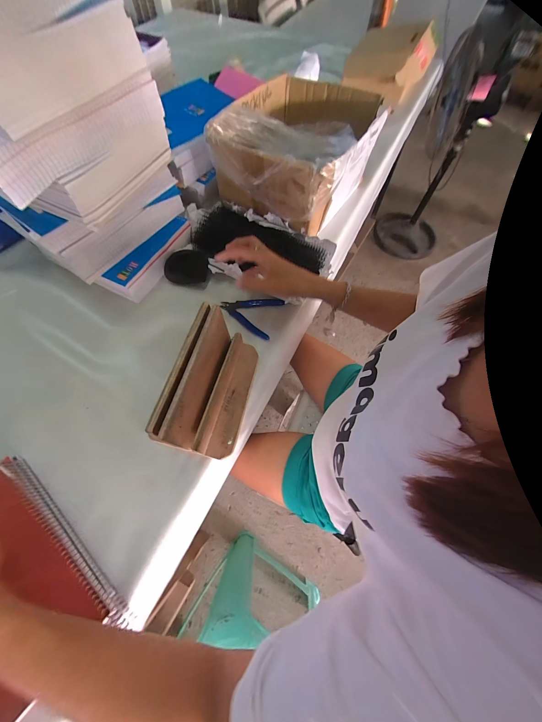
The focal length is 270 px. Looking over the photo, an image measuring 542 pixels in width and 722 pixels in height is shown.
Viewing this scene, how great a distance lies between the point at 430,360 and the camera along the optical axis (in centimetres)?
24.6

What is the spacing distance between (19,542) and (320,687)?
1.344 feet

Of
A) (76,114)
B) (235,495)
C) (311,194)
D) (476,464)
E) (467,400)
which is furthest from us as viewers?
(235,495)

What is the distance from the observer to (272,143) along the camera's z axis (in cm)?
57.2

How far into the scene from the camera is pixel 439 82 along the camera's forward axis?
3.175 feet

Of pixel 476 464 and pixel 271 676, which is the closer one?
pixel 476 464

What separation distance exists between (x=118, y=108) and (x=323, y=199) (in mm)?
332

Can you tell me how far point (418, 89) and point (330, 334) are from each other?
0.890m

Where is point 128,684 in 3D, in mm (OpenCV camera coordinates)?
(-108, 245, 202)

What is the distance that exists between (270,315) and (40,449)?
0.436 metres

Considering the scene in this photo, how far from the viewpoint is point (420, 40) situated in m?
0.710

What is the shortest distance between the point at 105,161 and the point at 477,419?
0.527m

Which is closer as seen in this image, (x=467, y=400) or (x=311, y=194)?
(x=467, y=400)

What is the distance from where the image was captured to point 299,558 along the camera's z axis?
1.000m

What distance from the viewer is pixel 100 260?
0.474m

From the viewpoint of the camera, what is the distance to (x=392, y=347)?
0.333 m

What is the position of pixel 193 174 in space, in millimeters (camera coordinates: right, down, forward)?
(-168, -406, 580)

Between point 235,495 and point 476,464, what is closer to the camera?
point 476,464

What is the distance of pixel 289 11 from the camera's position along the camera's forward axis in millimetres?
1291

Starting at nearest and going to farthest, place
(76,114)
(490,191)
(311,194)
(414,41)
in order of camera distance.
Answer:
(76,114) → (311,194) → (414,41) → (490,191)

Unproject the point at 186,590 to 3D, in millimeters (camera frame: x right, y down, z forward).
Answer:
(-260, 704, 819)

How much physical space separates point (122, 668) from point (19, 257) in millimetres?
708

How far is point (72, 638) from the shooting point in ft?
0.704
